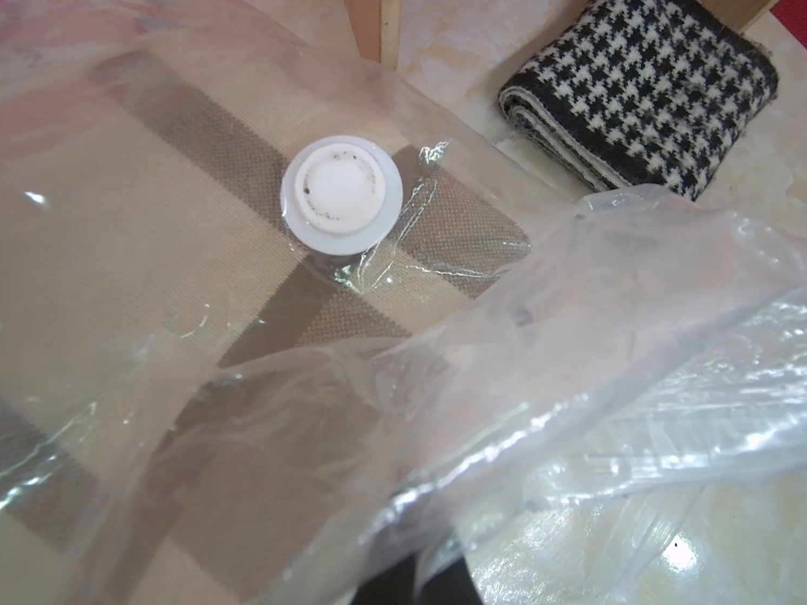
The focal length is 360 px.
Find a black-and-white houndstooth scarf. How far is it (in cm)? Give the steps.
Location: (636, 98)
Edges: (567, 29), (721, 159)
Size in pixels = √((721 - 567)² + (159 - 29)²) = 202 px
True size ≈ 16.5 cm
Depth = focal length · true size / size in pixels = 360 · 16.5 / 202 = 29.4 cm
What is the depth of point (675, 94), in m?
0.309
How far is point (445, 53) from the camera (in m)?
0.342
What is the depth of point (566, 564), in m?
0.254
